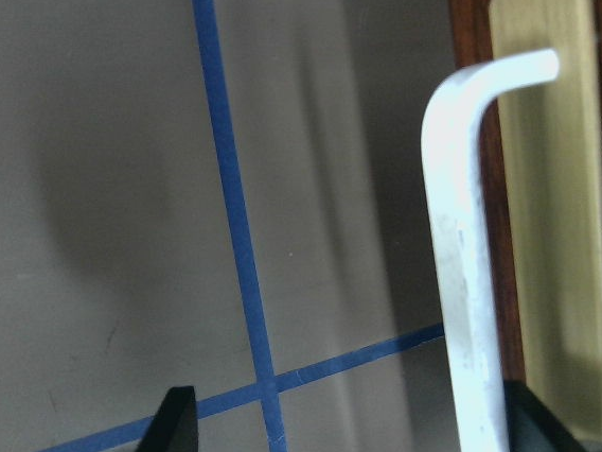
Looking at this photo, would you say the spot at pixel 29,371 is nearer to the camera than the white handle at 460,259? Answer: no
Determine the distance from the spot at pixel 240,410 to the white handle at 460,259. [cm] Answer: 18.2
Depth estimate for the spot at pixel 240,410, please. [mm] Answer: 266
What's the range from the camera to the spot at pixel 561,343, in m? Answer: 0.145
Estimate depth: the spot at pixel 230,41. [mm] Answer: 237
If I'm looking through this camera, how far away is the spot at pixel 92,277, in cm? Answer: 22.9
